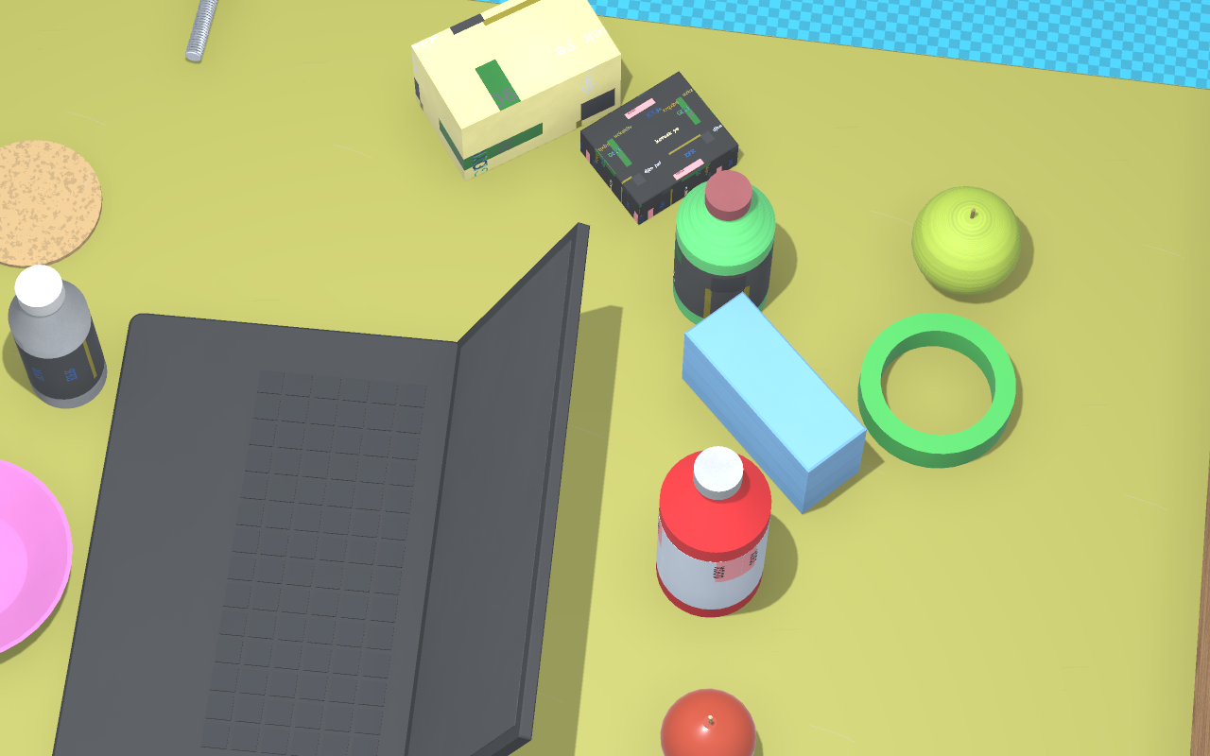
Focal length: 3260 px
the depth at the box at (658, 147)? Tell me briefly.
=> About 7.3ft.
What depth does the camera see pixel (686, 712) at? Answer in a sentence.
=> The camera is 6.6ft from pixel (686, 712).
What's the depth of pixel (426, 432) in this frame? Answer in a sentence.
=> The camera is 7.1ft from pixel (426, 432).
